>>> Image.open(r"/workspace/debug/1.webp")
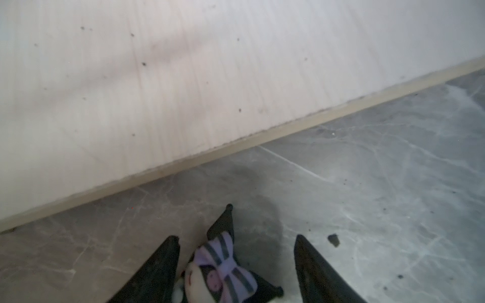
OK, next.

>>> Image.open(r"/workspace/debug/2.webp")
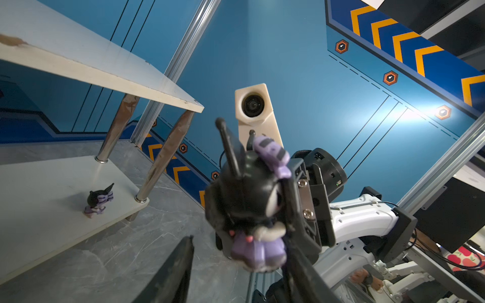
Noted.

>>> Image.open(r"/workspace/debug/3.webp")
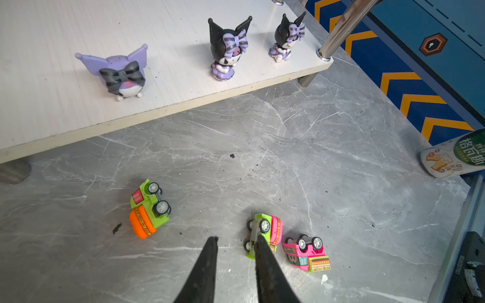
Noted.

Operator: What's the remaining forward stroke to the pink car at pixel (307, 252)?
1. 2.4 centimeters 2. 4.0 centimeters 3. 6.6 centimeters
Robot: 3
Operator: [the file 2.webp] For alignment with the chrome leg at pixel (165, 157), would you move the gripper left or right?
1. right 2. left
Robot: 2
